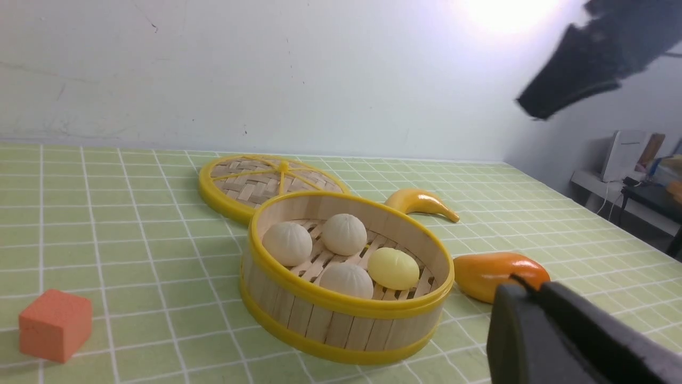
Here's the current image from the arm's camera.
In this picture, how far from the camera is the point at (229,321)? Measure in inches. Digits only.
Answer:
17
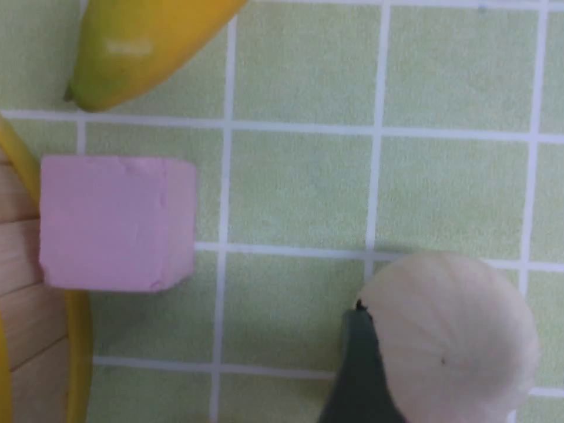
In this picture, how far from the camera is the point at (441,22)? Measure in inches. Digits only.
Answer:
7
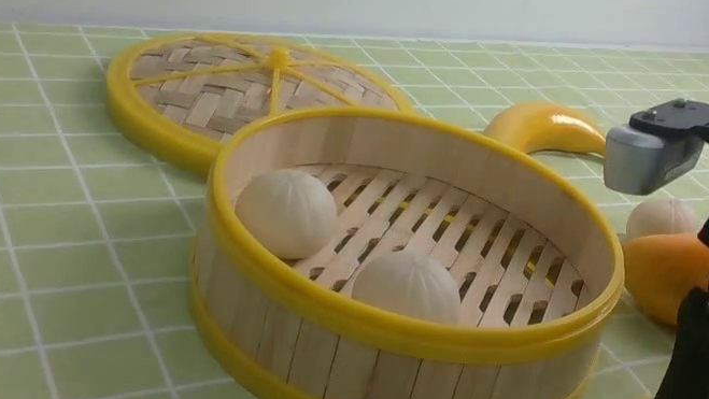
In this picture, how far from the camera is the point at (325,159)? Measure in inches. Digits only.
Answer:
23
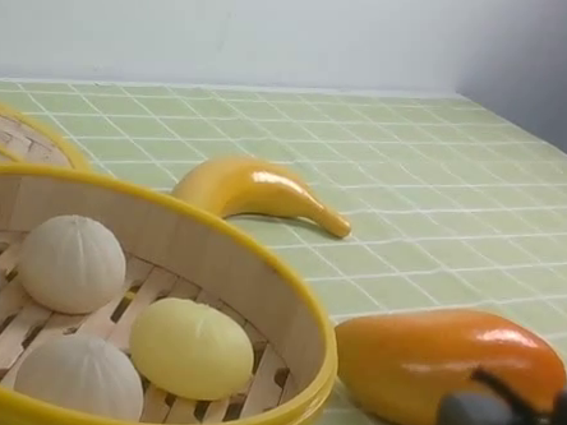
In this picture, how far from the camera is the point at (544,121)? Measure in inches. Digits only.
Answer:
52
